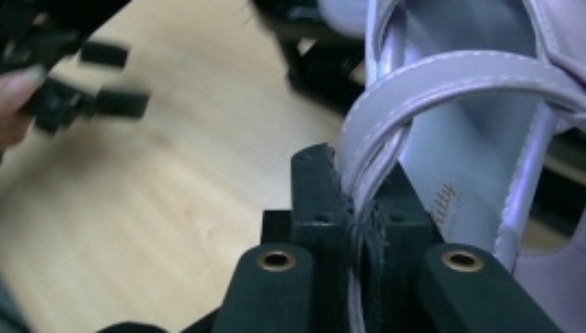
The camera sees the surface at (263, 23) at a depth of 277 millimeters.
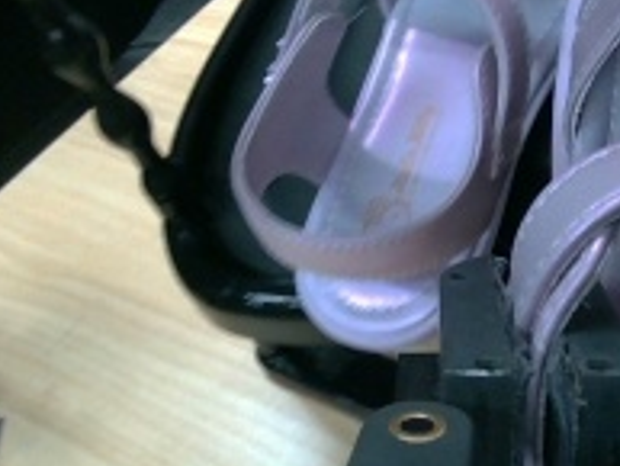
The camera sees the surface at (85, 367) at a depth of 381 millimeters.
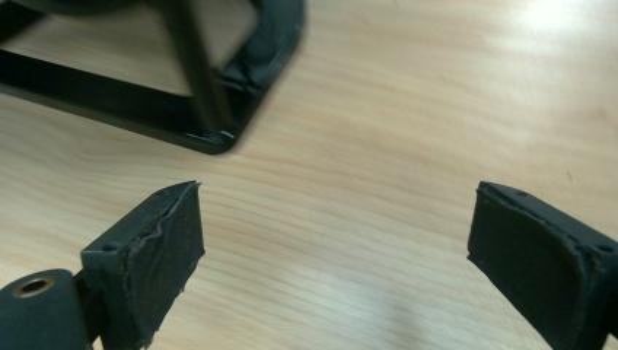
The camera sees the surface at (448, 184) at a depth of 168 millimeters.
